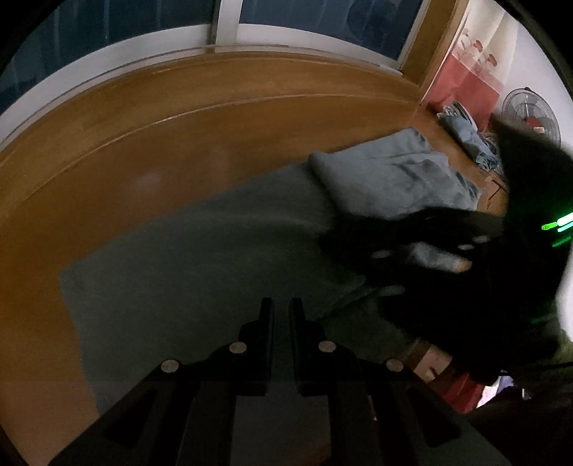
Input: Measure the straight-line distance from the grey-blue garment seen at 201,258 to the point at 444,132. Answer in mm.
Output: Approximately 834 millimeters.
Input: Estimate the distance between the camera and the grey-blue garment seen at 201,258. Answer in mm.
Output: Depth: 183 millimeters.
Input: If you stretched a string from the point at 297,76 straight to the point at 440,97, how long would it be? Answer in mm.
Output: 883 millimeters
